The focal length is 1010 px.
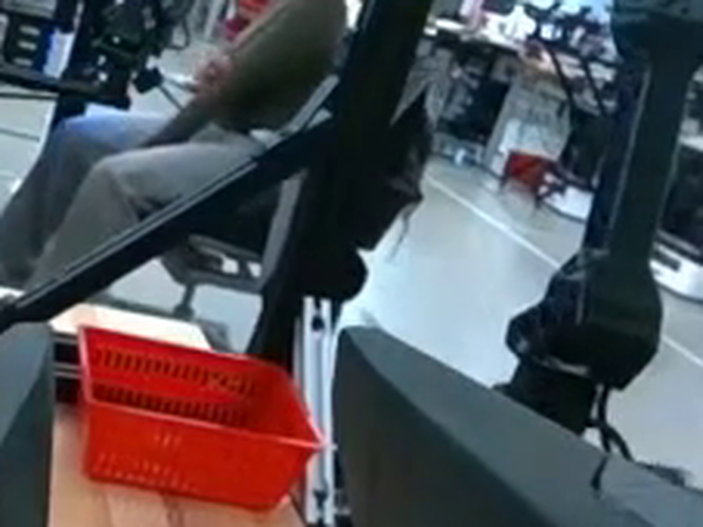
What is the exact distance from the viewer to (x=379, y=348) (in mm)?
100

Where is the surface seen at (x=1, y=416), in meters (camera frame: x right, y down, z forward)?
(-0.027, 0.012, 0.076)

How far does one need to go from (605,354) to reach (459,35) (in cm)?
483.0

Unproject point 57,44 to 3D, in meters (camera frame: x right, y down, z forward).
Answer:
(-0.699, -0.523, 2.297)

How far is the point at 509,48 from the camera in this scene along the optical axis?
545.3 centimetres

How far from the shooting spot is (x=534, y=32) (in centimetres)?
542.2

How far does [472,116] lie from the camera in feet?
18.311

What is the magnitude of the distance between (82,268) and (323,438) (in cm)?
20.3

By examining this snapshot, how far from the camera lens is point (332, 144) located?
2.309ft

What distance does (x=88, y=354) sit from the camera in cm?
67.0

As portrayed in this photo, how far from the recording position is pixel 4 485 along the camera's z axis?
7.3 centimetres

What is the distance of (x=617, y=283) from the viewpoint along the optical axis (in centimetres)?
82.9

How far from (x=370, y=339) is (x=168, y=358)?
626 mm

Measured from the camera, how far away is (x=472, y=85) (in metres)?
5.552

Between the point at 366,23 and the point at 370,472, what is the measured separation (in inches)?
23.89

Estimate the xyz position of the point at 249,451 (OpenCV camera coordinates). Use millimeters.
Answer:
(-67, 118, 645)
